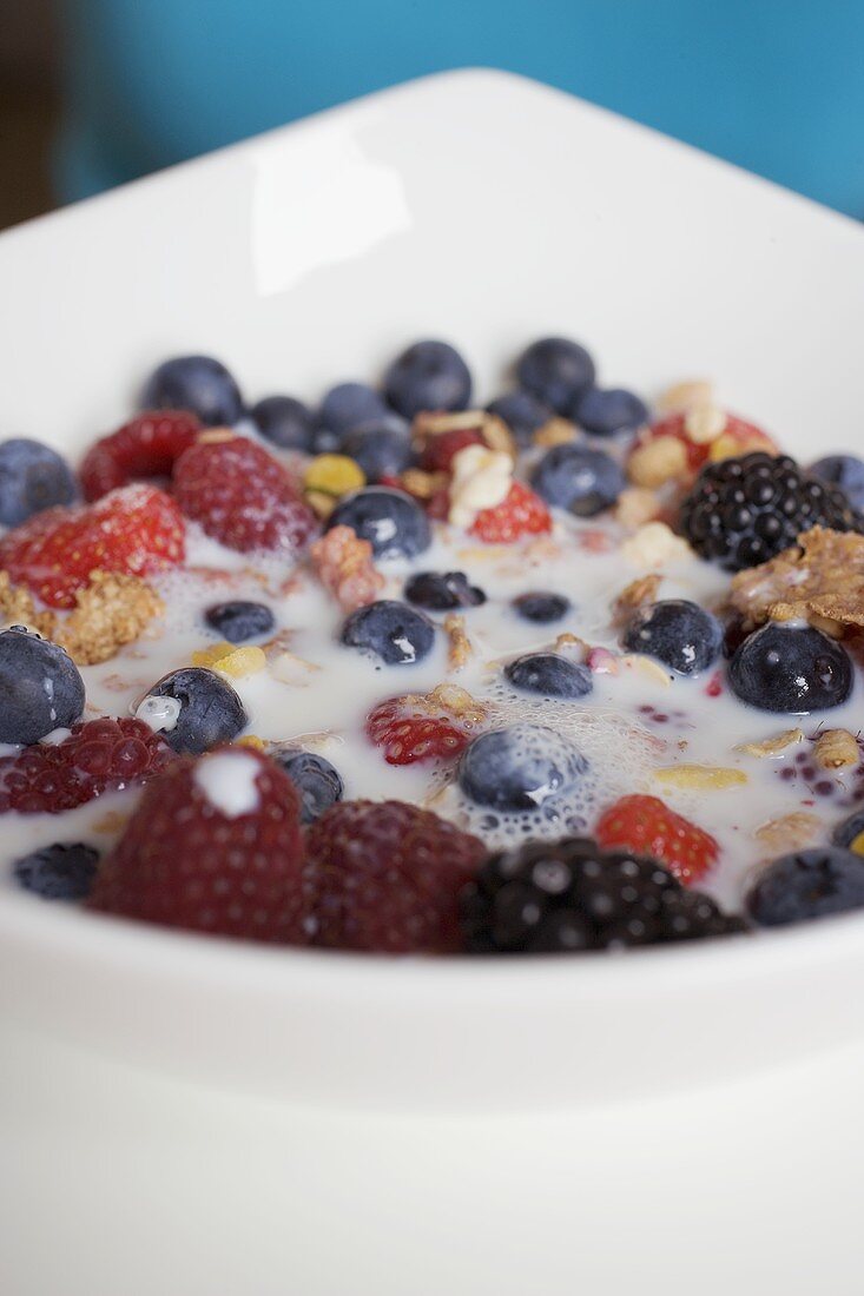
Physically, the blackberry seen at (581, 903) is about 3 cm in length.
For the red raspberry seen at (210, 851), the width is 2 cm.
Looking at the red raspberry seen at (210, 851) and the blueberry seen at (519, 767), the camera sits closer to the red raspberry.
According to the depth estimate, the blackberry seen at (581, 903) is 22 cm from the camera.
